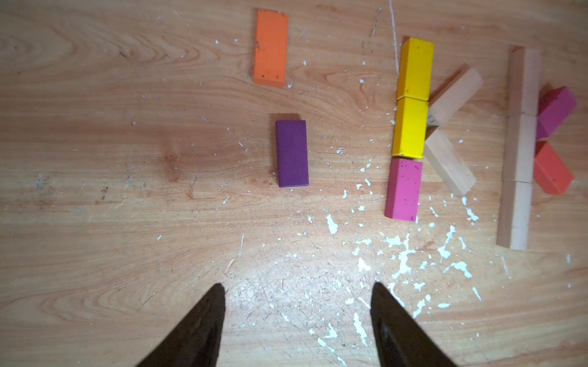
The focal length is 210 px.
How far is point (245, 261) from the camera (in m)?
0.20
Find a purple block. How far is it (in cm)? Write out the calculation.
Position in the image: (292, 153)
Opposite edges: (290, 120), (294, 186)
Apparent size = √((294 − 290)² + (186 − 120)²) = 66 px
Physical size ≈ 5.9 cm
Depth = focal length × physical size / apparent size = 210 × 5.9 / 66 = 18.8 cm
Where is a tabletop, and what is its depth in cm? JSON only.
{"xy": [96, 127], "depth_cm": 18.0}
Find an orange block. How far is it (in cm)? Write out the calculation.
Position in the image: (270, 48)
Opposite edges: (254, 47), (286, 49)
Apparent size = √((286 − 254)² + (49 − 47)²) = 32 px
Physical size ≈ 3.0 cm
Depth = focal length × physical size / apparent size = 210 × 3.0 / 32 = 19.7 cm
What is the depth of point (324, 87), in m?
0.21
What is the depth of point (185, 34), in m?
0.19
